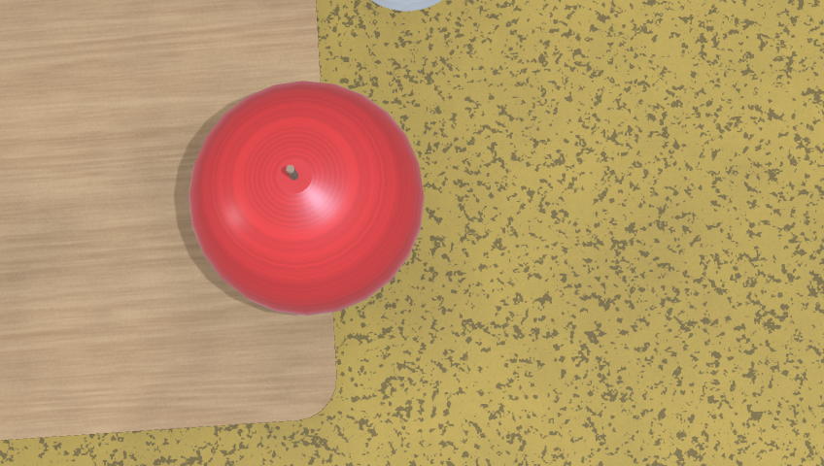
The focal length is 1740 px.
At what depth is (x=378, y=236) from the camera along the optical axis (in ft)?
1.748

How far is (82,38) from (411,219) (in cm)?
14.6

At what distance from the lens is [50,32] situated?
609 millimetres

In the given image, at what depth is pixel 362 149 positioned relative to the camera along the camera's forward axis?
53.1cm

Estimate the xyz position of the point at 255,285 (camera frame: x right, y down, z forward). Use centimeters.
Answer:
(-4.8, 1.6, 53.9)

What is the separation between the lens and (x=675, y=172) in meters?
0.590

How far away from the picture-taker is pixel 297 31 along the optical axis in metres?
0.604

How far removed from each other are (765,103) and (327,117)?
158 millimetres

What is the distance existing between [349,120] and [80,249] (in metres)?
0.119

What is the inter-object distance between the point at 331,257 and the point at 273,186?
0.028 meters

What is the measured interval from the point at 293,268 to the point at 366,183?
34mm

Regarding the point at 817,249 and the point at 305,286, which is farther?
the point at 817,249

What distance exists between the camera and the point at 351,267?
0.532 m

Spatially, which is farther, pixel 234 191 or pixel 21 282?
pixel 21 282

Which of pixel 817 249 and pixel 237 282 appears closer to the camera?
pixel 237 282

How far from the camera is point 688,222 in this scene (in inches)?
23.12

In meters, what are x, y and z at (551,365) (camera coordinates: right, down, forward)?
(0.046, 0.044, 0.581)

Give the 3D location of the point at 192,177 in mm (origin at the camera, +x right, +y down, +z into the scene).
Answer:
(-69, -18, 548)

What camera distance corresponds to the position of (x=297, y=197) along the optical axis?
0.524 meters

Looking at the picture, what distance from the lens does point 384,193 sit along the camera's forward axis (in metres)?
0.532

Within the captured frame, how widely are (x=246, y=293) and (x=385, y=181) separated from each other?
5.8 centimetres
